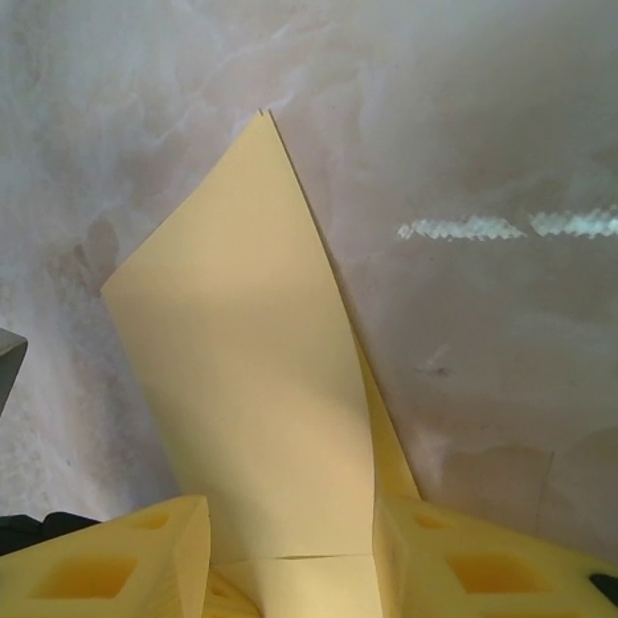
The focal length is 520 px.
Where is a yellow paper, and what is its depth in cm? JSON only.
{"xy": [226, 305], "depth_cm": 13.3}
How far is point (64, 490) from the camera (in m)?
0.274
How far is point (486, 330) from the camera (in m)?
0.082
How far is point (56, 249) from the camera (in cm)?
21.3
